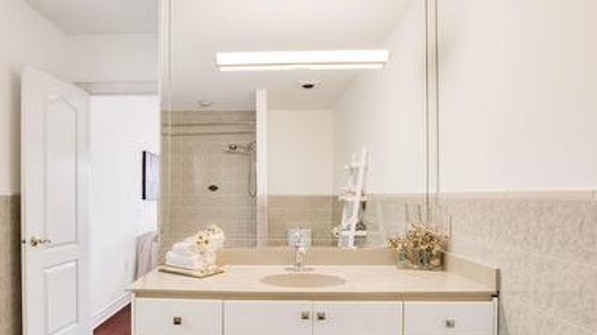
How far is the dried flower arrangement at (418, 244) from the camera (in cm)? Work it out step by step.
Endpoints: (389, 245), (447, 245)
Physical size ≈ 29.3 cm
Size in pixels = 447 - 389 = 58 px
Focal length ≈ 400 px
Distance = focal length * physical size / size in pixels = 400 * 29.3 / 58 = 202.1 cm
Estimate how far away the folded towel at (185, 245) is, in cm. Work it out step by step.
Endpoints: (170, 247), (196, 247)
Physical size ≈ 12.7 cm
Size in pixels = 196 - 170 = 26 px
Distance = focal length * physical size / size in pixels = 400 * 12.7 / 26 = 195.4 cm
